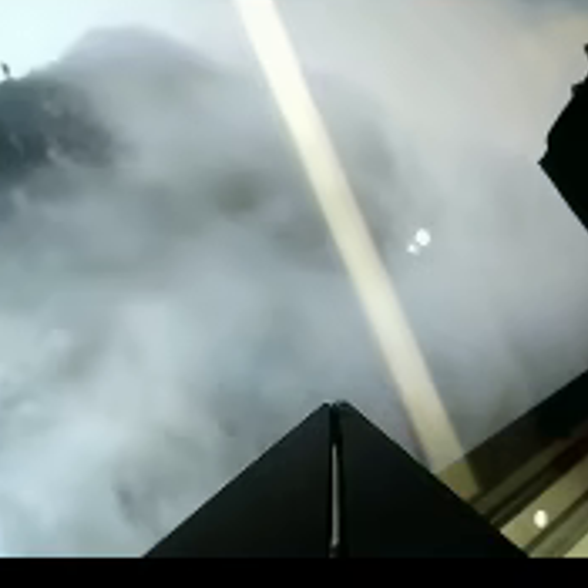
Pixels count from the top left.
The depth of pixel (334, 99) is 25.2 inches.
Pixel (535, 38) lies at roughly 32.4 inches from the camera.
Looking through the camera, pixel (498, 68) is about 30.5 inches away.
From the camera's viewpoint, the closer of pixel (21, 539) and pixel (472, 458) is pixel (21, 539).
From the viewpoint of this photo, pixel (8, 367) is 17.7 inches away.
Along the camera's viewing axis, pixel (458, 337) is 25.6 inches out.
Measured point to point, pixel (8, 367) and pixel (472, 458) are 14.0 inches apart.
